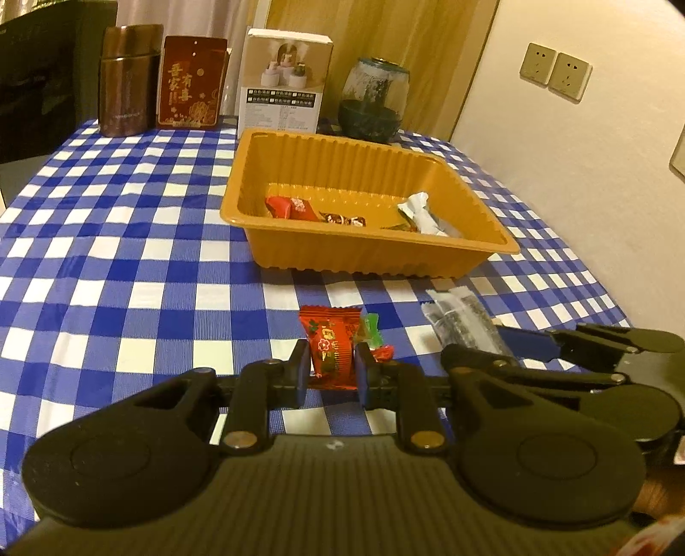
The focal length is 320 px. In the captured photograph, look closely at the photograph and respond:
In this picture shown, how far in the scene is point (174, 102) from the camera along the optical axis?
0.428 meters

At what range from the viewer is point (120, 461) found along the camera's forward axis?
0.145ft

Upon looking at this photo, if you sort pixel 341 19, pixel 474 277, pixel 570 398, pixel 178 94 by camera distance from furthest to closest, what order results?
pixel 341 19
pixel 178 94
pixel 474 277
pixel 570 398

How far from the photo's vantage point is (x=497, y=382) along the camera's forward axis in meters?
0.081

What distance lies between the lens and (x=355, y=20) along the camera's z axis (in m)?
0.487

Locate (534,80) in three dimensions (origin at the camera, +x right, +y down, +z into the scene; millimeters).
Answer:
(412, -390, 473)

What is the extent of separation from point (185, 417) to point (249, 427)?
0.051ft

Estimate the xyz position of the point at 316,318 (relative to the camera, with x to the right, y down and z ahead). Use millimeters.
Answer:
(-9, 24, 160)

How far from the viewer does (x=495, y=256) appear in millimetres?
377

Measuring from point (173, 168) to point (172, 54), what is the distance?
211mm

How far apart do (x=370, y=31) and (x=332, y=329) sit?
24.64 inches

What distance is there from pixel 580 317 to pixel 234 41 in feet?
4.689

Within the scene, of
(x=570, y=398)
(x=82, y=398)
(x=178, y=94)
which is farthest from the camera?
(x=178, y=94)

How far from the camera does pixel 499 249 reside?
0.263 m

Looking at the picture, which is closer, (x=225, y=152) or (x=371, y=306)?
(x=371, y=306)

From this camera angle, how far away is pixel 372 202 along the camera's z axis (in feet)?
1.325

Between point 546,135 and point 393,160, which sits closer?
point 393,160

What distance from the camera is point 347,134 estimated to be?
57.4 cm

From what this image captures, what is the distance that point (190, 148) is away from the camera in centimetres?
42.1

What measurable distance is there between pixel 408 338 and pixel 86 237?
1.024 ft

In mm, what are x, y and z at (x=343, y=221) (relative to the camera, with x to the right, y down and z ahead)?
(9, -49, 320)

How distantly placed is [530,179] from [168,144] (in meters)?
0.664
